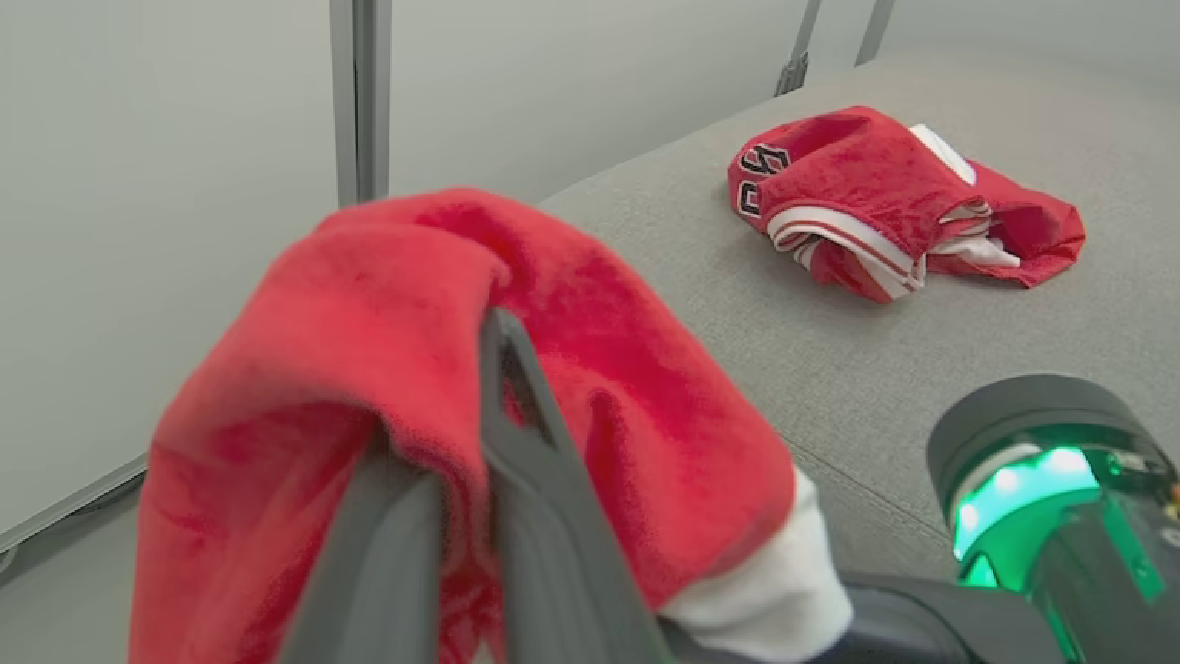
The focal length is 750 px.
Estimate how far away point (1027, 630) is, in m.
0.10
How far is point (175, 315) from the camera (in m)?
0.68
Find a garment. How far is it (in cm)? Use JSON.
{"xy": [853, 186], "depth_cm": 44.5}
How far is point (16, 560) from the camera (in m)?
0.70
